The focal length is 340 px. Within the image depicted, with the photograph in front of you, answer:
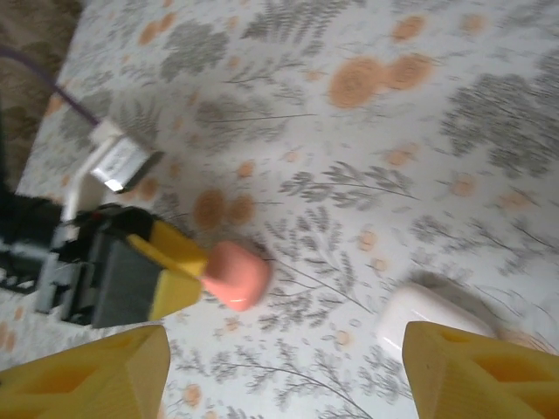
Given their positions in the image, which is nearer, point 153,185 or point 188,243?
point 188,243

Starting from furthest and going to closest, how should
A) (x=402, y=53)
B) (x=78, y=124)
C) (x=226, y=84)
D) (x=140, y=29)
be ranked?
1. (x=78, y=124)
2. (x=140, y=29)
3. (x=226, y=84)
4. (x=402, y=53)

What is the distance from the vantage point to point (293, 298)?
10.07 inches

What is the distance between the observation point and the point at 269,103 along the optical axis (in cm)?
32.2

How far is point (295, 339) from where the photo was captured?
24.6cm

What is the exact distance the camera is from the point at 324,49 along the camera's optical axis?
0.302 m

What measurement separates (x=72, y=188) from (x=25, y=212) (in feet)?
0.138

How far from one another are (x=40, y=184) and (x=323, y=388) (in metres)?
0.573

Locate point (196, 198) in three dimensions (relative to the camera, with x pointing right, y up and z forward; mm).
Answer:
(-85, 11, 343)

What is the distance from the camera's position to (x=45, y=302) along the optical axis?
20.9 centimetres

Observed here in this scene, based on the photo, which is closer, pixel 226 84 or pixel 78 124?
pixel 226 84

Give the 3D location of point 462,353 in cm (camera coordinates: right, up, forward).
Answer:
(3.8, -3.0, 7.1)

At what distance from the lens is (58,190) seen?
20.62 inches

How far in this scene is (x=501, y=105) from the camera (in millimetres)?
211

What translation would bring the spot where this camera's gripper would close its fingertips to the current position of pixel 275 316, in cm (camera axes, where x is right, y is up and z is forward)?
(-0.6, -4.6, 16.7)

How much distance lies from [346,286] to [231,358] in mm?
114

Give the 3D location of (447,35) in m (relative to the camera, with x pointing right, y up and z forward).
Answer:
(0.119, 0.125, 0.242)

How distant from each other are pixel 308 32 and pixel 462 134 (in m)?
0.178

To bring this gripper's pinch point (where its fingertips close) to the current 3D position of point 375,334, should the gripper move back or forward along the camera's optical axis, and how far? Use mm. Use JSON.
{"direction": "forward", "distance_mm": 124}

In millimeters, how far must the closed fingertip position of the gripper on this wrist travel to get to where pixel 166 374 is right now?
35

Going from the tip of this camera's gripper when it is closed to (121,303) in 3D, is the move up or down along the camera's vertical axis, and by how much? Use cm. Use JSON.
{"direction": "down", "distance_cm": 2.2}

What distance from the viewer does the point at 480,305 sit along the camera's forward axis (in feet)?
0.624

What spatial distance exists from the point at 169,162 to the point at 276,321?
0.222 meters

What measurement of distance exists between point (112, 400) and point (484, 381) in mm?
70

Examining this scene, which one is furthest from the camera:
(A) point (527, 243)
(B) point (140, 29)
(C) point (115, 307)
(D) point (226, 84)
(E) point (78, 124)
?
(E) point (78, 124)

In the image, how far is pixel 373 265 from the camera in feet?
0.753

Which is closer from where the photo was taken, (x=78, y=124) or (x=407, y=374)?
(x=407, y=374)
